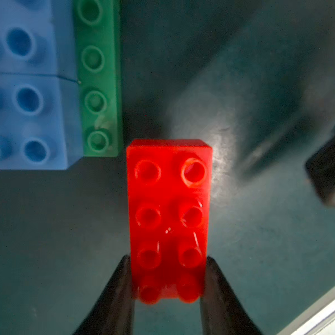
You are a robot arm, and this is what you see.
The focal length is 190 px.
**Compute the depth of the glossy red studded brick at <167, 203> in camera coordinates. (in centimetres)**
Roughly 8.2 centimetres

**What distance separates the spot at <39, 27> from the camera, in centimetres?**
Roughly 6.0 centimetres

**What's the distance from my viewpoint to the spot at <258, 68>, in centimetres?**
Roughly 10.4 centimetres

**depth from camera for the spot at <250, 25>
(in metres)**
Roughly 0.097 metres

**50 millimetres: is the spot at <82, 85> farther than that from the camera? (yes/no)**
Yes

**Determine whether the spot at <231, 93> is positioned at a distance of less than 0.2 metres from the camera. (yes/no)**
Yes

